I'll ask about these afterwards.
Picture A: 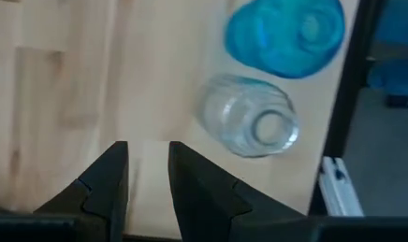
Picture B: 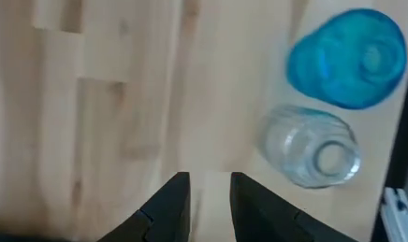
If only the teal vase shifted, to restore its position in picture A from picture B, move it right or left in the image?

left

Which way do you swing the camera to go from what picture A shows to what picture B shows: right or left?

left

